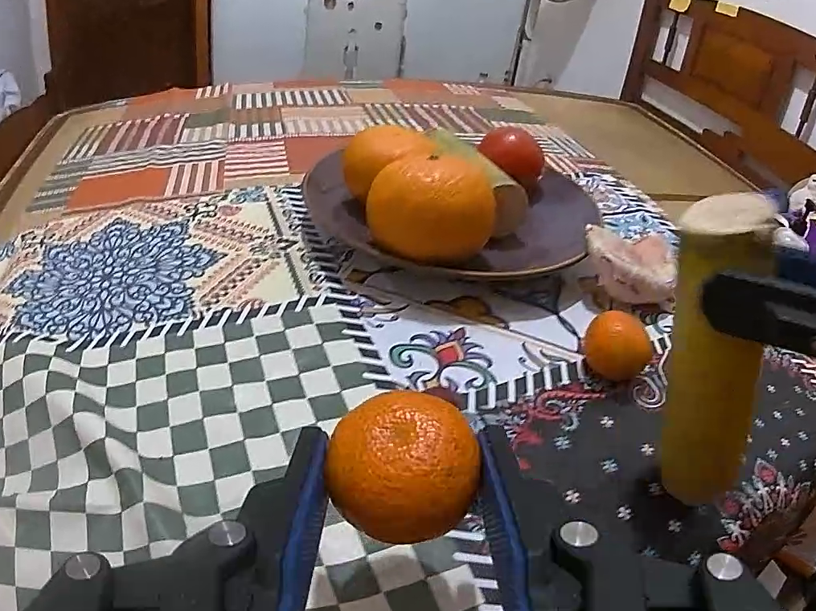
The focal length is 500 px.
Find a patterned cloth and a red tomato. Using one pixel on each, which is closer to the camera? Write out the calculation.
Patterned cloth: pixel (103, 386), depth ≈ 19.2 cm
Red tomato: pixel (509, 147), depth ≈ 32.9 cm
Compare the depths: 19.2 < 32.9
Closer: patterned cloth
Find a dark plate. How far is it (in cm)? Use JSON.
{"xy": [549, 238], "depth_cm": 30.4}
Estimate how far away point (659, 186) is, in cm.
96.8
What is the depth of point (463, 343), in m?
0.237
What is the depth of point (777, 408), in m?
0.218
